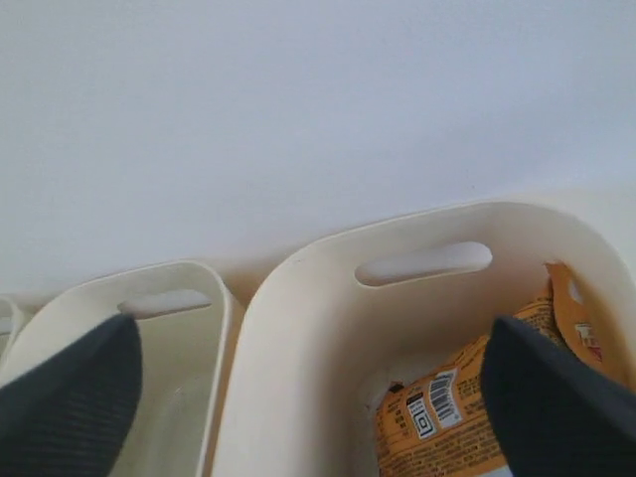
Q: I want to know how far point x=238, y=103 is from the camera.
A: roughly 203 millimeters
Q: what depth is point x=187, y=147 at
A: roughly 228 millimeters
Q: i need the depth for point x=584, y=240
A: roughly 212 millimeters
